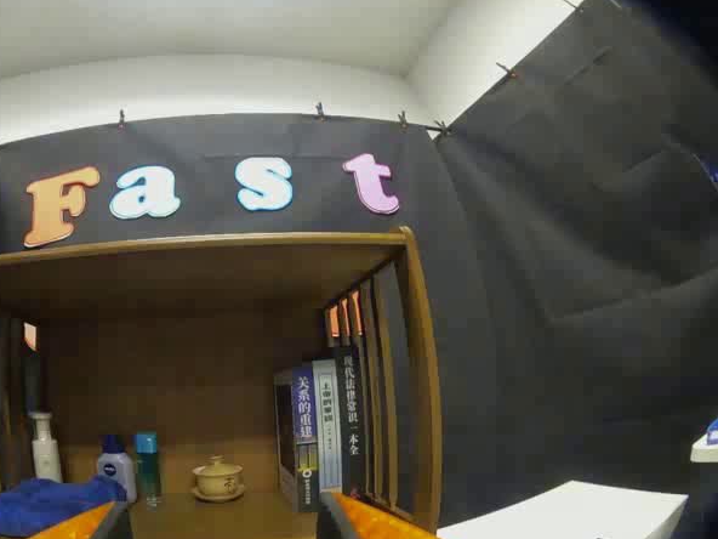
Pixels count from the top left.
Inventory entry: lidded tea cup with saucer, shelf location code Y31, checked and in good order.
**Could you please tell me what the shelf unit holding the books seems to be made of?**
It seems to be made of brown wood.

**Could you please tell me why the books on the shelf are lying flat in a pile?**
The books are actually standing upright rather than lying flat in a pile.

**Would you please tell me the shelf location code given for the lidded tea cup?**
Y31

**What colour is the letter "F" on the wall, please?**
Mostly orange

**depth check: the blue cloth located at (45, 504) vs the lidded cup located at (218, 478), which is farther**
The lidded cup.

**How far is point (102, 79) from me, looking through this camera?**
~1.44 m.

**how far away is point (499, 419) from the camera in this shot**
~1.19 m.

**Tell me the distance from the camera to the wooden cabinet located at (177, 425).**
~0.59 m.

